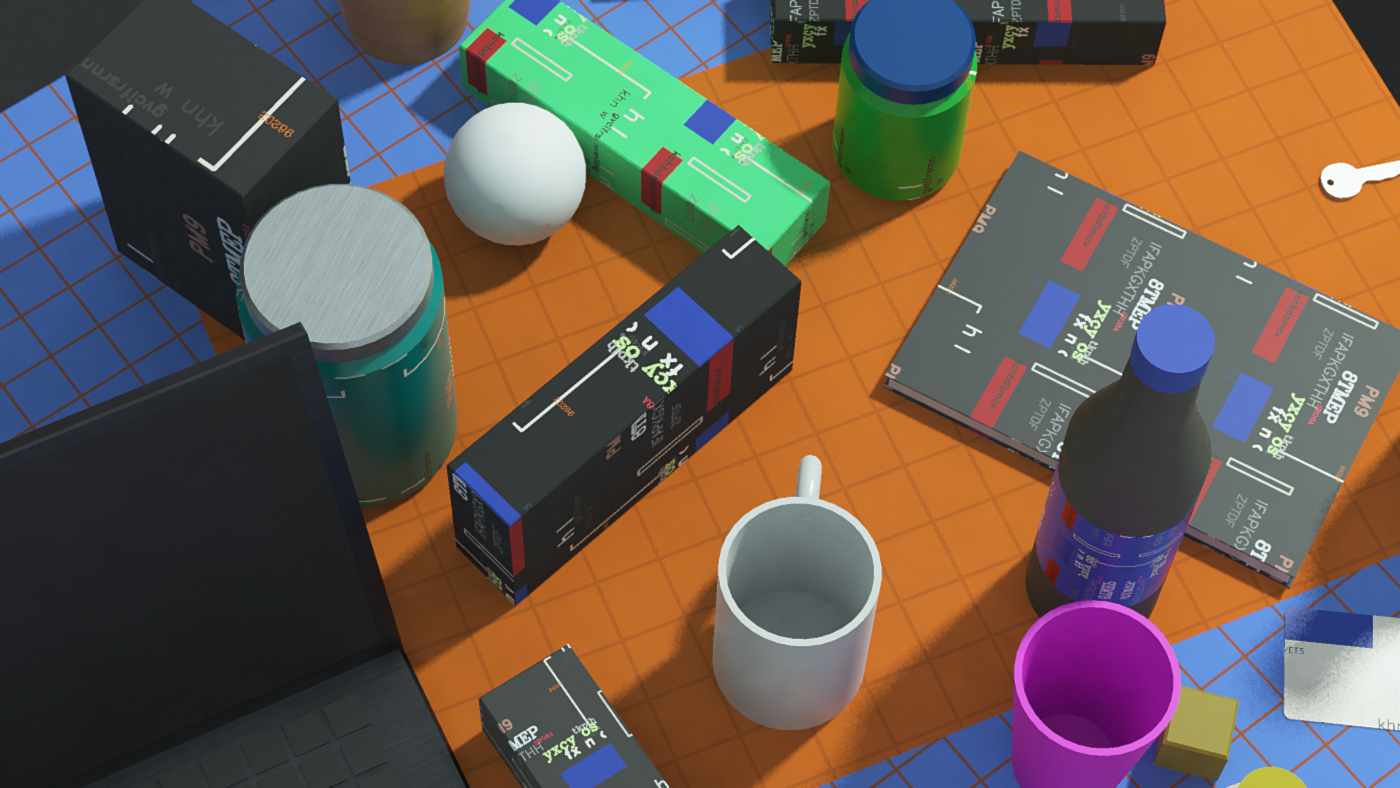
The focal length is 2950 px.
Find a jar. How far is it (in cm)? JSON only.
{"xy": [904, 96], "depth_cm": 134.4}
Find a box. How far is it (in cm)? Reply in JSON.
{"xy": [624, 414], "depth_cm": 127.3}
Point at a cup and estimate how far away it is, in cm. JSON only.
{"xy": [1089, 695], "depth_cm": 128.4}
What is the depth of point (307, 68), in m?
1.454
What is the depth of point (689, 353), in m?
1.288
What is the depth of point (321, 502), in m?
1.224
